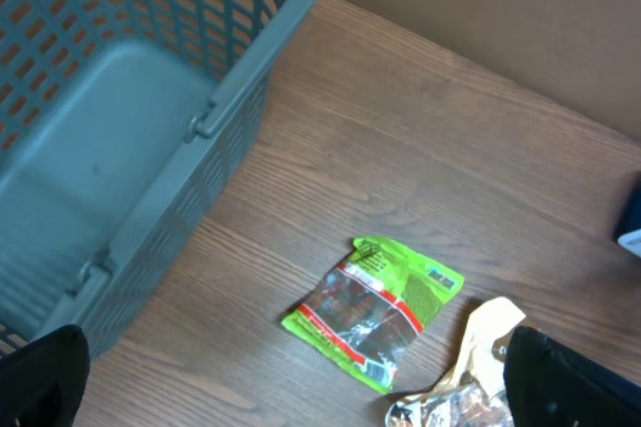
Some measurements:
<question>Distance between end-effector fingertips and the packet at column 382, row 294 (m)?</question>
<answer>0.368</answer>
